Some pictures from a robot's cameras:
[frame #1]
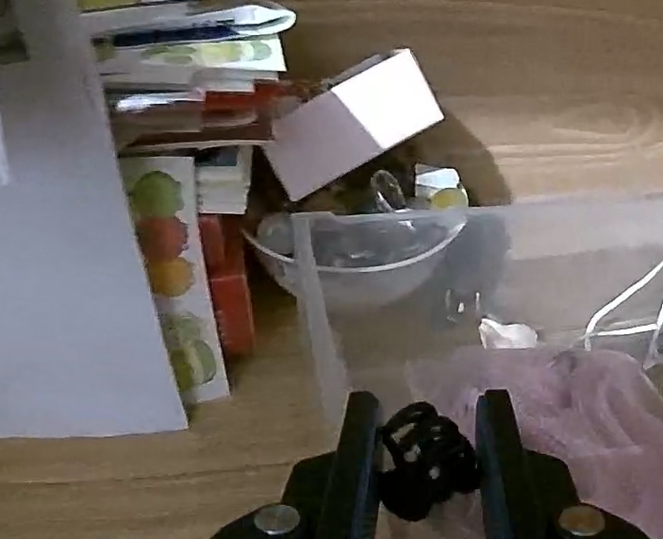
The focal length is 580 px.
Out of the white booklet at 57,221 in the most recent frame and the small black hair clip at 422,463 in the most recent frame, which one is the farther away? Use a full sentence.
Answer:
Measured from the camera, the farther of the white booklet at 57,221 in the most recent frame and the small black hair clip at 422,463 in the most recent frame is the white booklet.
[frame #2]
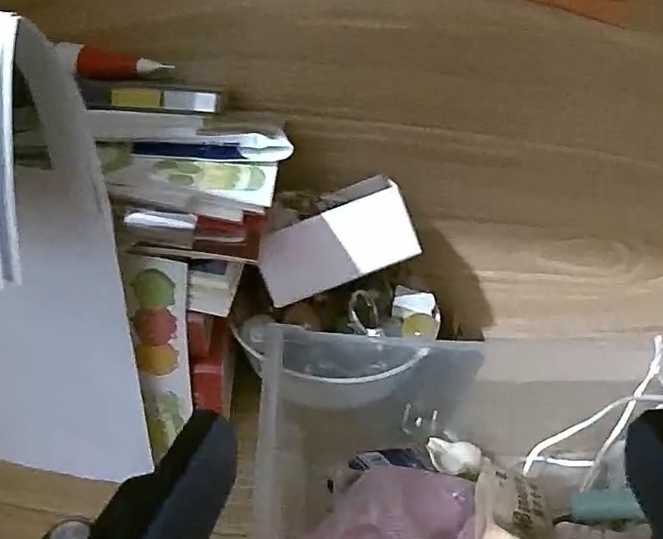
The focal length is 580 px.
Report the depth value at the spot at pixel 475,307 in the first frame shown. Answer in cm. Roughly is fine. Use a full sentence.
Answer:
Along the camera's viewing axis, the spot at pixel 475,307 in the first frame shown is 25 cm out.
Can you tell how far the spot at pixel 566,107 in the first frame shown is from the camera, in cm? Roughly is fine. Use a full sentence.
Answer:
The distance from the camera to the spot at pixel 566,107 in the first frame shown is 32 cm.
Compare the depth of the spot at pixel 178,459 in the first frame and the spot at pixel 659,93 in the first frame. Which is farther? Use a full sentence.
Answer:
Looking at the spot at pixel 178,459 in the first frame and the spot at pixel 659,93 in the first frame, the one further back is the spot at pixel 659,93 in the first frame.
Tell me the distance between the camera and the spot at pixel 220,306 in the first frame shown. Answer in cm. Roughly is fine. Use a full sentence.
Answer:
The spot at pixel 220,306 in the first frame shown is at a depth of 23 cm.
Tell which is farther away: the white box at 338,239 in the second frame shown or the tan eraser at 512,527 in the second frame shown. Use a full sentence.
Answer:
When the white box at 338,239 in the second frame shown and the tan eraser at 512,527 in the second frame shown are compared by camera distance, the farther is the white box.
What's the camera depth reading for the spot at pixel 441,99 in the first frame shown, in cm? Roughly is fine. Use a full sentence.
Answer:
The estimated depth of the spot at pixel 441,99 in the first frame shown from the camera is 31 cm.
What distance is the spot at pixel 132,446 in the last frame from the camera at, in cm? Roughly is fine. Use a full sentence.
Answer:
The depth at the spot at pixel 132,446 in the last frame is 24 cm.
